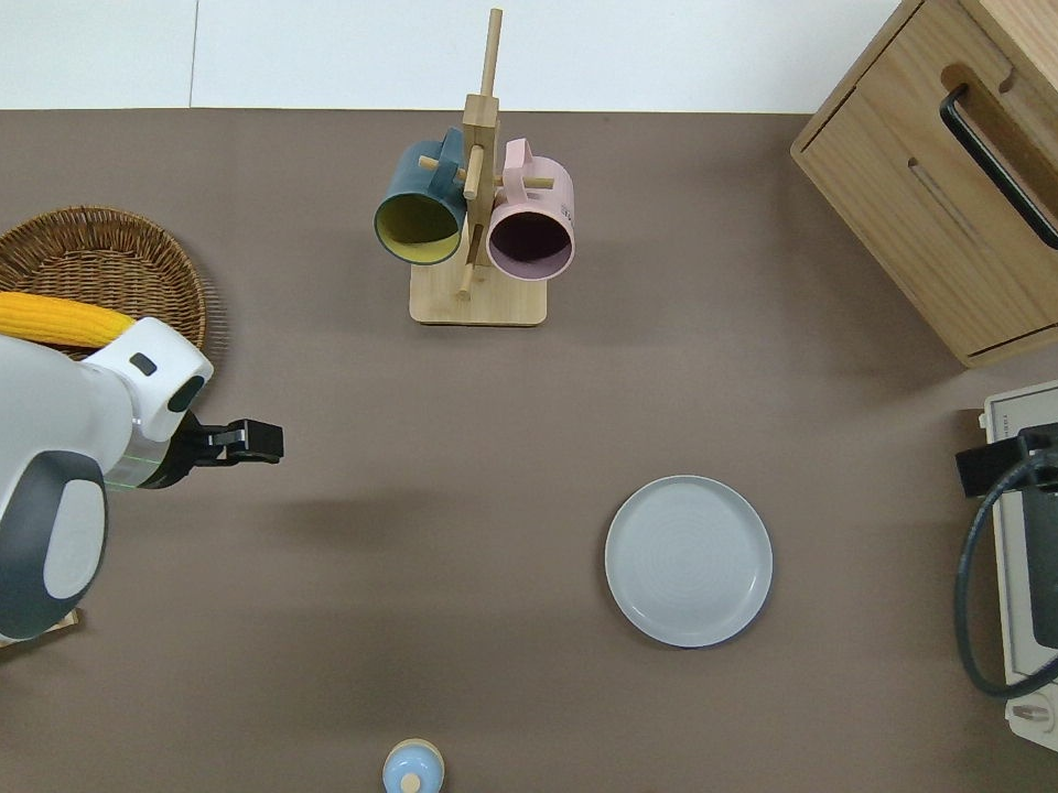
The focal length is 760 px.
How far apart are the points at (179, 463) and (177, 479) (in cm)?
2.2
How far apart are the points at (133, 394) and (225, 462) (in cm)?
14.3
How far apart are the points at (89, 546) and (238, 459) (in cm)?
20.8
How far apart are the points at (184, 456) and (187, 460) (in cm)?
0.8
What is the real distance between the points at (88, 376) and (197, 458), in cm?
13.4
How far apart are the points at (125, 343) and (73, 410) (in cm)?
10.3
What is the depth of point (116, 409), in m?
0.502
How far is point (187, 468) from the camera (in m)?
0.602
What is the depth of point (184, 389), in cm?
54.2
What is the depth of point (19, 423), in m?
0.421
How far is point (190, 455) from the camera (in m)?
0.599
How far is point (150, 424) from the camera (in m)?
0.527
